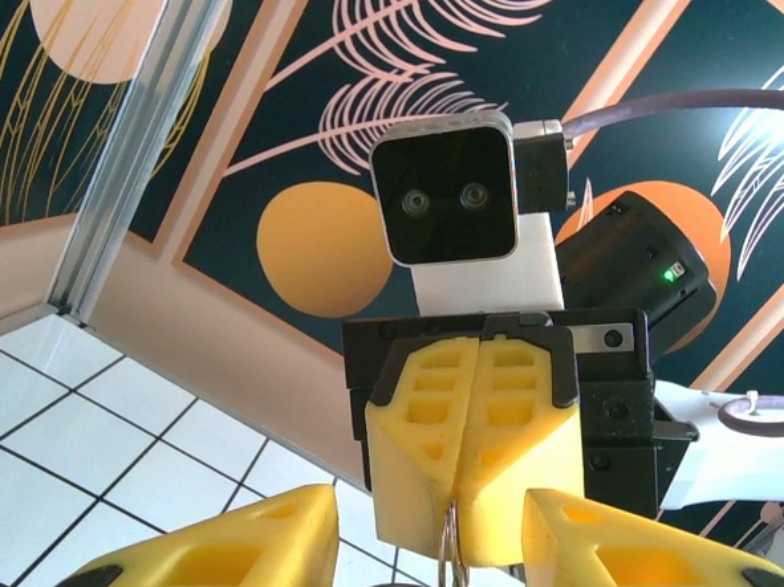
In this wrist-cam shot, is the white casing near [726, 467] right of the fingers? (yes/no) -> yes
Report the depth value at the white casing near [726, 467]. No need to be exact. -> 286 millimetres
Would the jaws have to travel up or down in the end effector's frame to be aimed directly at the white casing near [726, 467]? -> down
